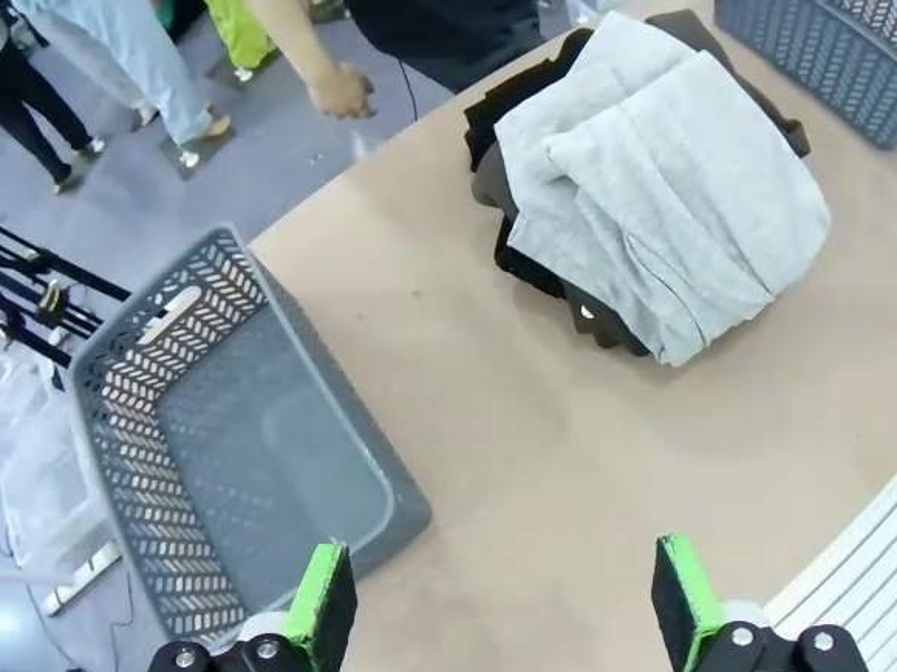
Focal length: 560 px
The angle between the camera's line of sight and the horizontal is 65 deg.
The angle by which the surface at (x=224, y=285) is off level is 86 deg.
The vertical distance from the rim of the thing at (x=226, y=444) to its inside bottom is 124 mm.
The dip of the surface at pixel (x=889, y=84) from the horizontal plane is 84 deg.
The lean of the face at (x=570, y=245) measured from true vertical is 34 deg.
